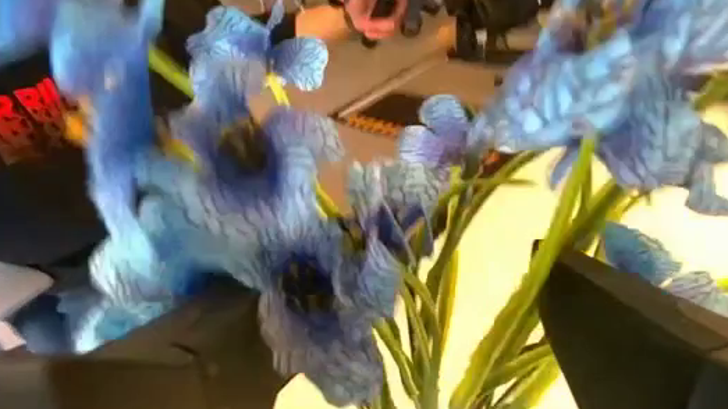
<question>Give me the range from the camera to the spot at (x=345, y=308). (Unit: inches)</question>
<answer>3.5 in</answer>
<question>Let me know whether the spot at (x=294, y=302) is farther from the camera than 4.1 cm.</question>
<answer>yes</answer>
